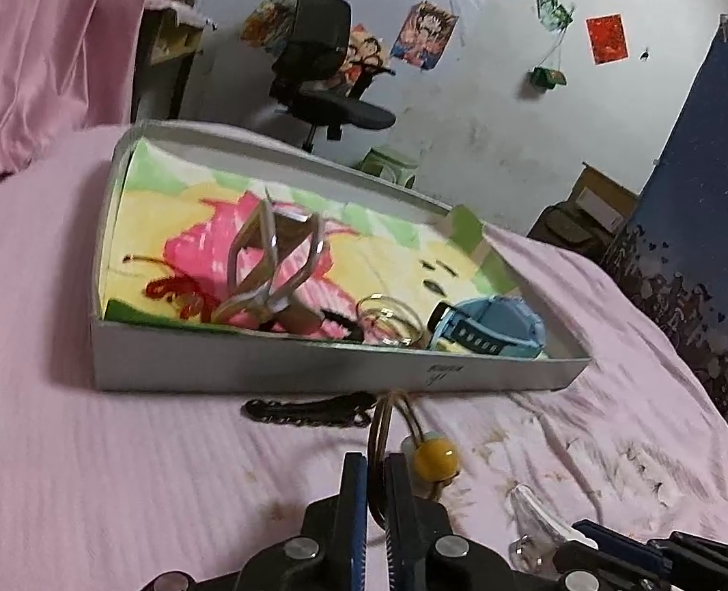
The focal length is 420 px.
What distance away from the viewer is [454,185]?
2.412m

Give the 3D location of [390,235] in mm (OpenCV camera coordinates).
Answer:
(24, -56, 391)

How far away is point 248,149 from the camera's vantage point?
34.9 cm

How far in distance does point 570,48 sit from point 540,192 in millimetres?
1015

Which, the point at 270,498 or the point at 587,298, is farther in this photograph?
the point at 587,298

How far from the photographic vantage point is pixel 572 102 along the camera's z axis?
221.9cm

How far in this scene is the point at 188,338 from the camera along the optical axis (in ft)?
0.441

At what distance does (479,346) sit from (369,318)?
0.073 meters

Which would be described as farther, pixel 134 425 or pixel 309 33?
pixel 309 33

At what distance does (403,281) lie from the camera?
0.322 meters

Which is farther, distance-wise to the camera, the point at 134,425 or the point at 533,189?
the point at 533,189

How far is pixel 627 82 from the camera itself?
217.4 centimetres

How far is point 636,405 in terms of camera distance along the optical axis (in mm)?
338

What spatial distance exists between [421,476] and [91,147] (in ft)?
1.260

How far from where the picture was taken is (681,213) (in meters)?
1.088

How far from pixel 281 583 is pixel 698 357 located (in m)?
1.372

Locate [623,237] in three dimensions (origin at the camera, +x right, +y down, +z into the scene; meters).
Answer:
(0.942, -0.245, 1.329)

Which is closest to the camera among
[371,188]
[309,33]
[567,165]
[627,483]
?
[627,483]

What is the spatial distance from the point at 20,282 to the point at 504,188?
2651mm

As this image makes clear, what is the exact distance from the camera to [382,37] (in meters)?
1.826

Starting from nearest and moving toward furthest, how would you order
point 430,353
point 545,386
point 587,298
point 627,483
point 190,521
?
point 190,521 < point 430,353 < point 627,483 < point 545,386 < point 587,298

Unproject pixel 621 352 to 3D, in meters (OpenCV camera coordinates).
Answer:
(0.306, 0.058, 0.431)

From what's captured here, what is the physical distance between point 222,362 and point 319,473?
0.054 metres
